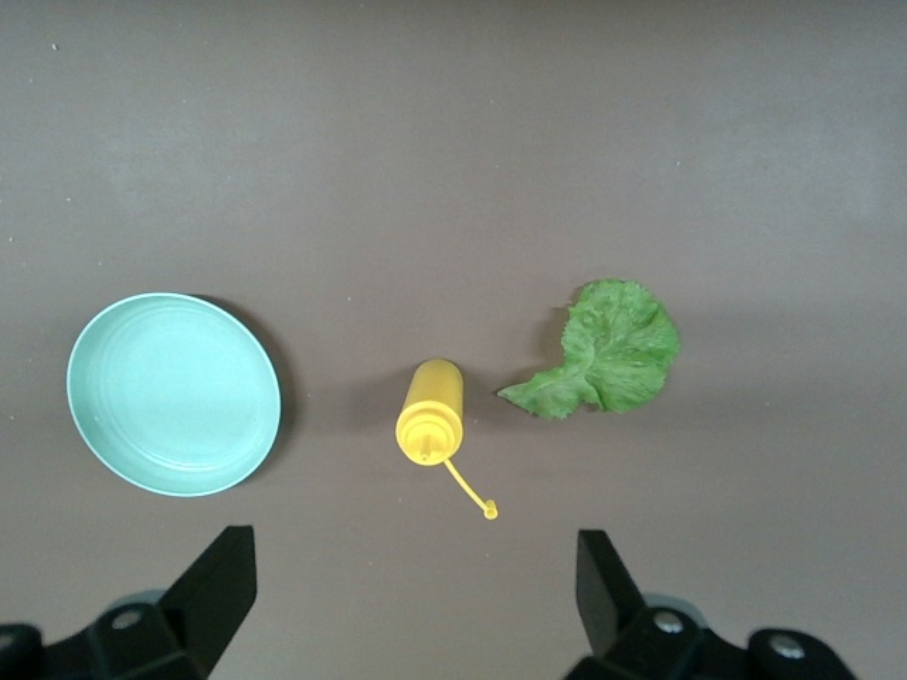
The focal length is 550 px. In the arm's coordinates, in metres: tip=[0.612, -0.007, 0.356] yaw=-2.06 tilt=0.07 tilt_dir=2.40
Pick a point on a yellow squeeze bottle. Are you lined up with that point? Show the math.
Yellow squeeze bottle: at (430, 424)
Spot straight below the gripper: (448, 335)
Error right in the picture ≈ -0.010 m
Error up in the picture ≈ -0.035 m
Picture right, in the arm's axes = (cos(yaw), sin(yaw)) = (cos(-2.06), sin(-2.06)) = (-0.470, -0.883)
Picture up, in the arm's axes = (-sin(yaw), cos(yaw)) = (0.883, -0.470)
Move = error right × picture right + error up × picture up = -0.010 × (-0.470, -0.883) + (-0.035) × (0.883, -0.470) = (-0.026, 0.025) m
Goal = tip + move = (0.612, -0.007) + (-0.026, 0.025) = (0.586, 0.018) m
Length of the move = √((-0.026)² + 0.025²) = 0.036 m
Lined up (within 0.02 m)? 0.036 ≥ 0.02, so no
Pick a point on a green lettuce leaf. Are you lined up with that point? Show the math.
Green lettuce leaf: at (618, 340)
Spot straight below the gripper: (448, 335)
Error right in the picture ≈ 0.156 m
Error up in the picture ≈ -0.005 m
Picture right, in the arm's axes = (cos(yaw), sin(yaw)) = (cos(-2.06), sin(-2.06)) = (-0.470, -0.883)
Picture up, in the arm's axes = (-sin(yaw), cos(yaw)) = (0.883, -0.470)
Move = error right × picture right + error up × picture up = 0.156 × (-0.470, -0.883) + (-0.005) × (0.883, -0.470) = (-0.078, -0.135) m
Goal = tip + move = (0.612, -0.007) + (-0.078, -0.135) = (0.534, -0.142) m
Length of the move = √((-0.078)² + (-0.135)²) = 0.156 m
Lined up (within 0.02 m)? 0.156 ≥ 0.02, so no
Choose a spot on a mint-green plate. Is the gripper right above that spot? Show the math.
Mint-green plate: at (172, 383)
Spot straight below the gripper: (448, 335)
Error right in the picture ≈ -0.265 m
Error up in the picture ≈ -0.043 m
Picture right, in the arm's axes = (cos(yaw), sin(yaw)) = (cos(-2.06), sin(-2.06)) = (-0.470, -0.883)
Picture up, in the arm's axes = (-sin(yaw), cos(yaw)) = (0.883, -0.470)
Move = error right × picture right + error up × picture up = -0.265 × (-0.470, -0.883) + (-0.043) × (0.883, -0.470) = (0.087, 0.254) m
Goal = tip + move = (0.612, -0.007) + (0.087, 0.254) = (0.699, 0.247) m
Length of the move = √(0.087² + 0.254²) = 0.268 m
Lined up (within 0.02 m)? 0.268 ≥ 0.02, so no
